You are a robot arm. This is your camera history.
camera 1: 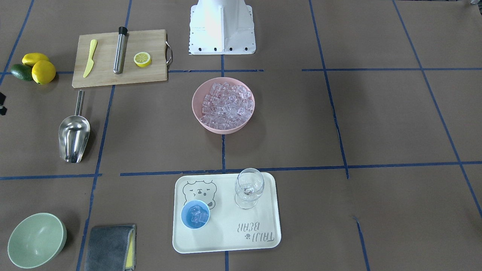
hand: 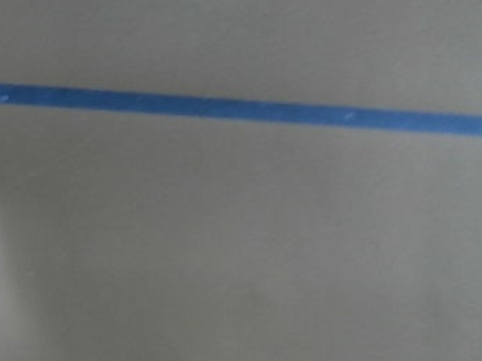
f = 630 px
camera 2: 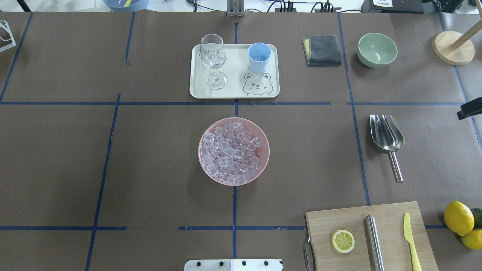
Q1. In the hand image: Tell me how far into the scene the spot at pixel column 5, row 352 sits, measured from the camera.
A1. About 293 mm

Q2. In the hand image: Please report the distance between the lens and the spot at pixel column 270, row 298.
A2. About 310 mm

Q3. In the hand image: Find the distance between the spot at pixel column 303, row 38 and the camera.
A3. About 323 mm

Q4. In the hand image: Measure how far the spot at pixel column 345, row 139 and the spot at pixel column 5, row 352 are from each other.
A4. About 195 mm

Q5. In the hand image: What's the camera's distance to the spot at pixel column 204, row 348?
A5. About 304 mm

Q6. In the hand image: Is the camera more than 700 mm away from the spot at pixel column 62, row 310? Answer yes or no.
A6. No

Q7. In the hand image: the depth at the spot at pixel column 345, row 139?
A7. About 321 mm

